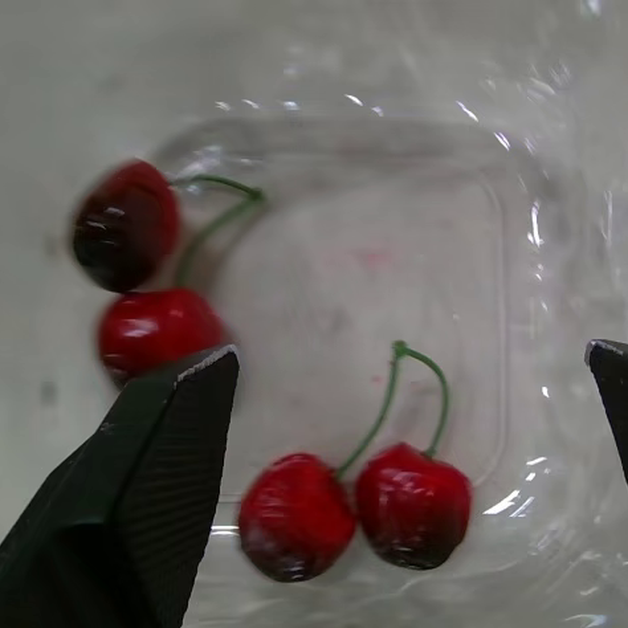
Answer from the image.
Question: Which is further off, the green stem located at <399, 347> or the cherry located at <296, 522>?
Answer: green stem

